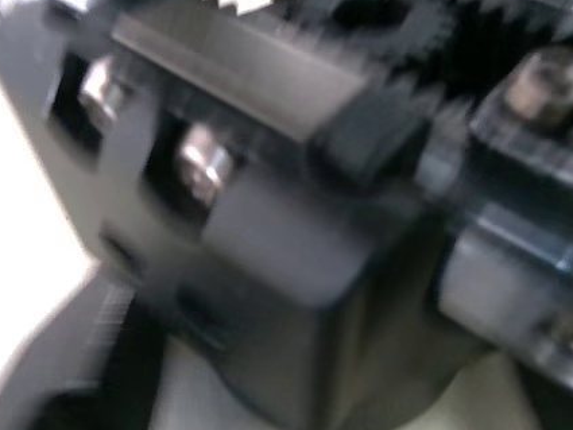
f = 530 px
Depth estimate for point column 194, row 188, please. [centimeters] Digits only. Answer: 4.5
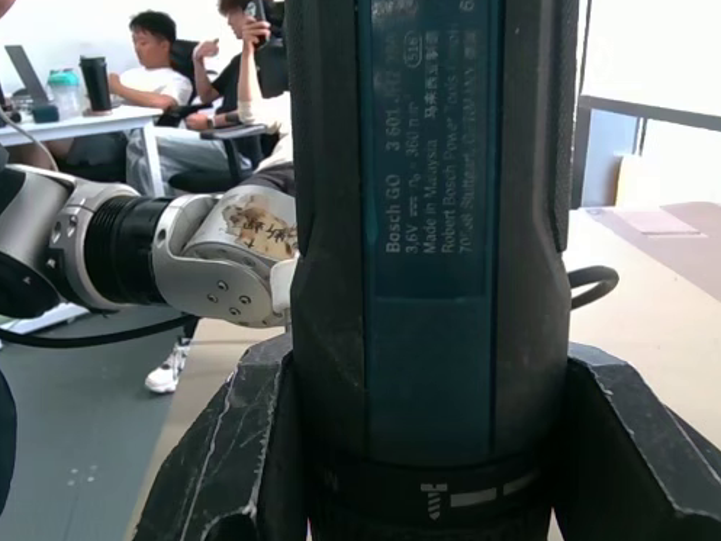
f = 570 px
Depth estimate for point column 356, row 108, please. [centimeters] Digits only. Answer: 6.4
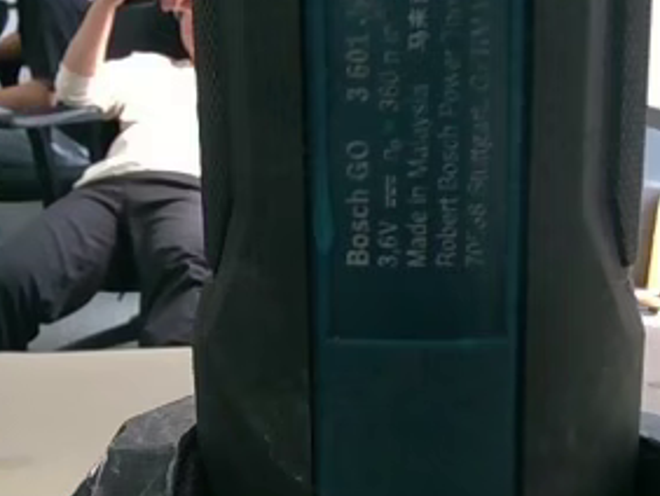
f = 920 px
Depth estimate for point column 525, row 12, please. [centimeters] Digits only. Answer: 6.2
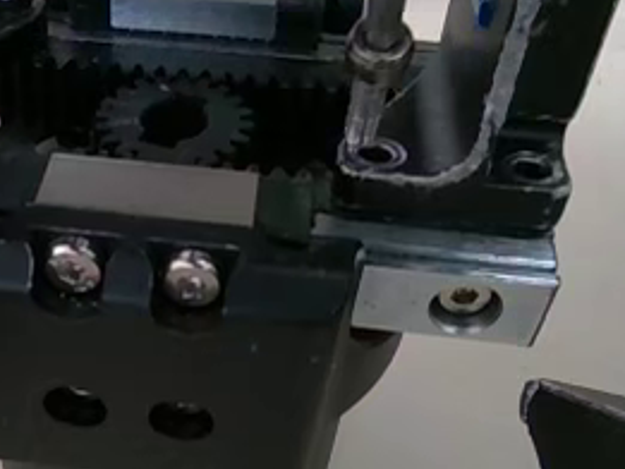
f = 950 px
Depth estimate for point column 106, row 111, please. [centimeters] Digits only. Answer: 9.7
